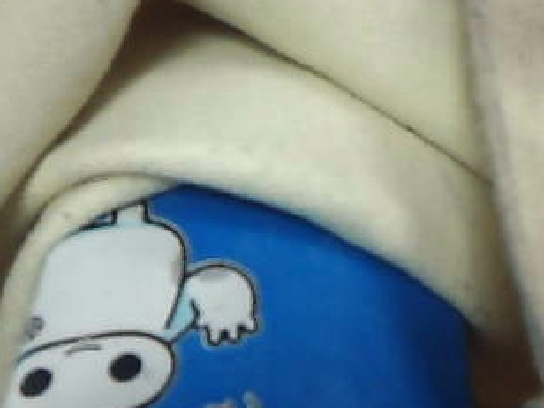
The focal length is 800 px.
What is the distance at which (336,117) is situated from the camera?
123 millimetres

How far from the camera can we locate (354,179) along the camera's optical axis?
115 mm

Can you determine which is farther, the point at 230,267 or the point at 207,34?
the point at 207,34

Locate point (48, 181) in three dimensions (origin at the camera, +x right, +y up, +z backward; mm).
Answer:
(-32, 3, -120)

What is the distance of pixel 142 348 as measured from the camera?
0.103 m

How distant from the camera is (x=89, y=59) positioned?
4.77 inches

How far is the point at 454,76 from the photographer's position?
12.3 centimetres

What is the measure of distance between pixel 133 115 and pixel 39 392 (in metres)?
0.044

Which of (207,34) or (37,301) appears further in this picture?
(207,34)

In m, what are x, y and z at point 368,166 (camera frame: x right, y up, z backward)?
(0.014, 0.005, -0.118)

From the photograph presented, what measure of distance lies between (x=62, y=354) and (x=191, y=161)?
3.2 cm

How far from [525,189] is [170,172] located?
50mm

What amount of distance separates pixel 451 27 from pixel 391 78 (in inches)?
0.49

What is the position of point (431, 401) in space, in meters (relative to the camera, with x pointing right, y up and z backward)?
(0.021, -0.026, -0.104)

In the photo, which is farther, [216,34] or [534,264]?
[216,34]

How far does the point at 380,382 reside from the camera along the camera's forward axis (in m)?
0.103

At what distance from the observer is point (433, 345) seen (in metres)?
0.110

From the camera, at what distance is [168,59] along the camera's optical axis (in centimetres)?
13.1

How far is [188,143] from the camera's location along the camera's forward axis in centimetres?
11.6

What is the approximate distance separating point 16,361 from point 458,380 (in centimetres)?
5.9

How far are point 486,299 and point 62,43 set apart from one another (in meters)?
0.072
